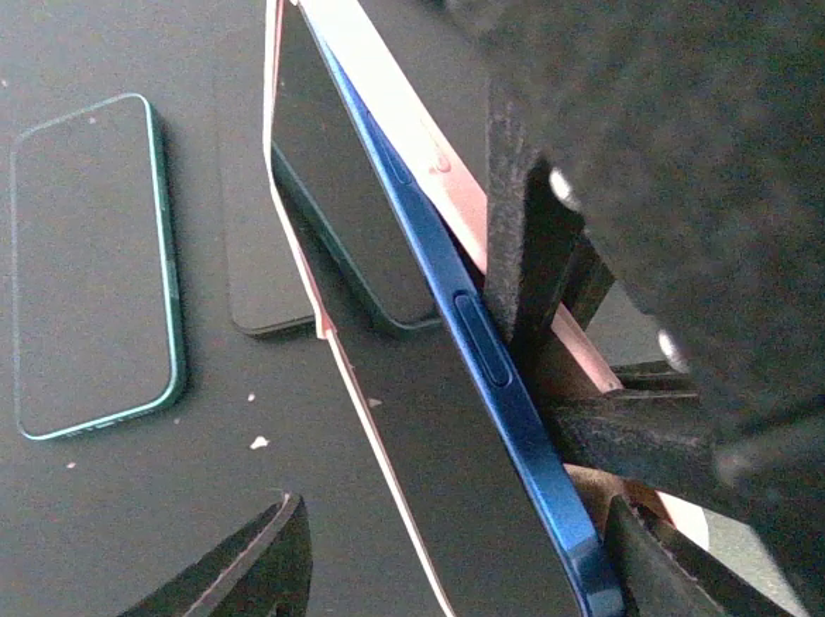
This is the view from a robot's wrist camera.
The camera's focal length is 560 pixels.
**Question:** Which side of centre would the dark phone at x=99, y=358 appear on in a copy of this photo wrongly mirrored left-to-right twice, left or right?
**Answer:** Left.

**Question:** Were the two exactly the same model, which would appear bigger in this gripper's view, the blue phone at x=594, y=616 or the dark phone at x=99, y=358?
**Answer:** The blue phone.

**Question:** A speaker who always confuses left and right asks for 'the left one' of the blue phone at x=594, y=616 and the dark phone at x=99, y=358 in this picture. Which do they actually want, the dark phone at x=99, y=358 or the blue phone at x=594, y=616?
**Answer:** The blue phone.

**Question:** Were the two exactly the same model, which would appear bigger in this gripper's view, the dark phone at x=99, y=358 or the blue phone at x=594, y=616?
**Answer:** The blue phone.

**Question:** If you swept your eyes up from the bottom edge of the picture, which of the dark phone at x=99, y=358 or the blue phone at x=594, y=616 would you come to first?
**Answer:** The blue phone.

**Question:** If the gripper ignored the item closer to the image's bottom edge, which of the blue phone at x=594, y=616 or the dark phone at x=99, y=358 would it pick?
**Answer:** The dark phone.

